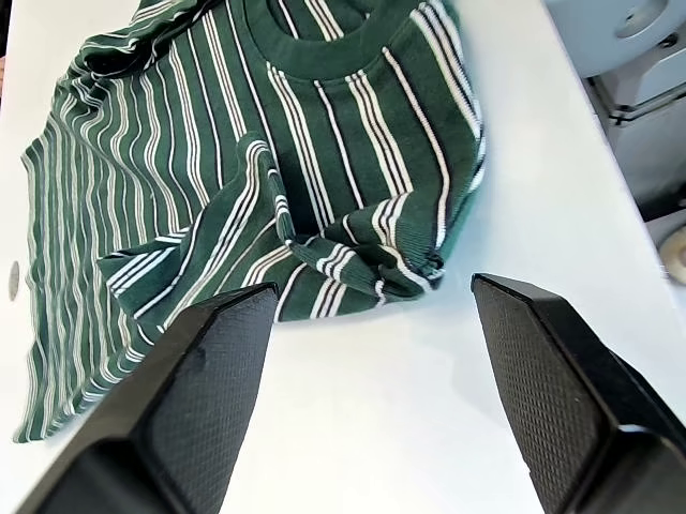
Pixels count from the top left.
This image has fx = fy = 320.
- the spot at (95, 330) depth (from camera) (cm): 28.9
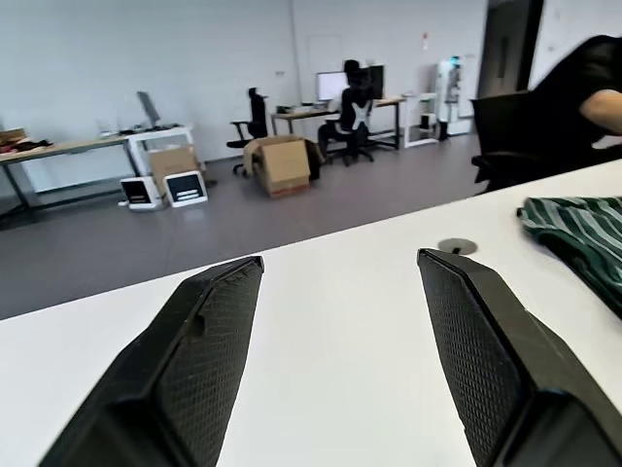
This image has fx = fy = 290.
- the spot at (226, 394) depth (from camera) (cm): 7.4
